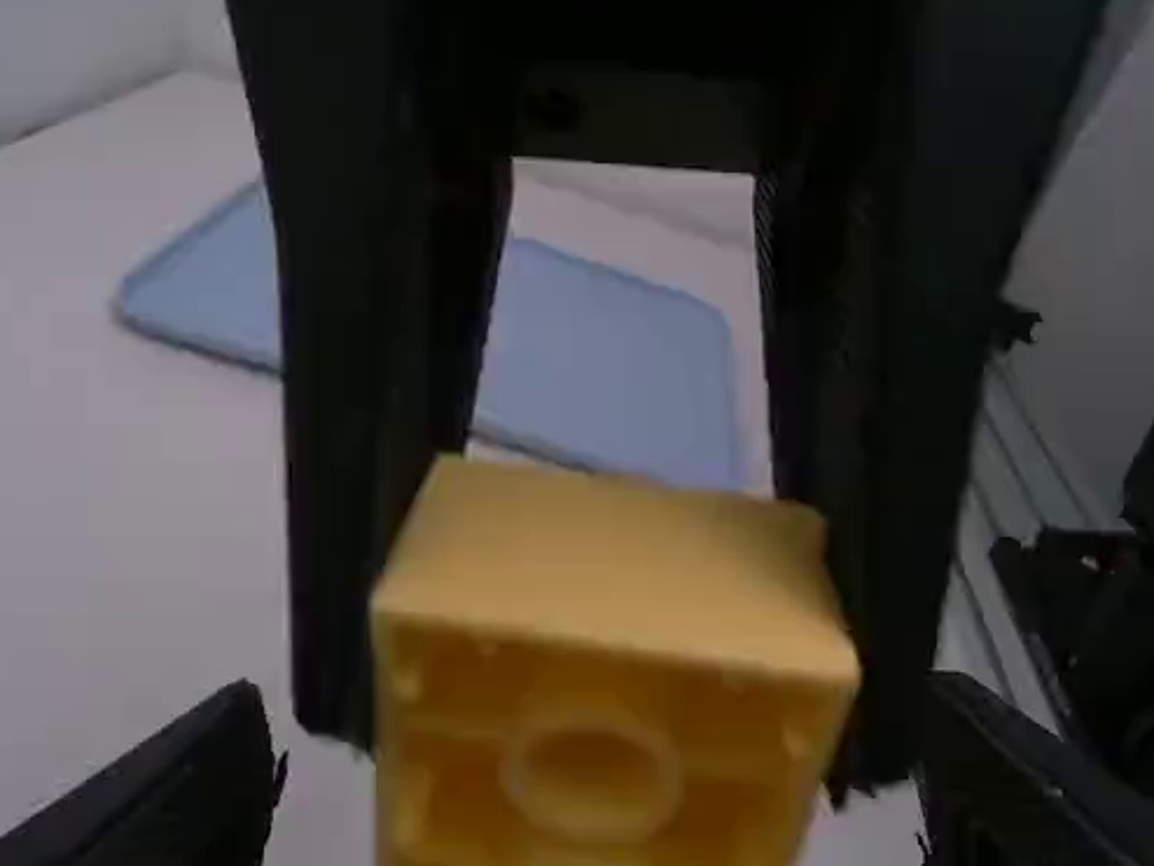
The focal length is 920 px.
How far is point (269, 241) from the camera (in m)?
0.636
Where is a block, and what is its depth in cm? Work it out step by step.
Pixel: (615, 666)
Edges: (377, 702), (849, 702)
Size in the image = 849 - 377 = 472 px
Real size ≈ 3.2 cm
Distance = focal length · real size / size in the image = 920 · 3.2 / 472 = 6.2 cm
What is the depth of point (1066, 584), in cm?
50.8
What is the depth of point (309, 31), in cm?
6.1
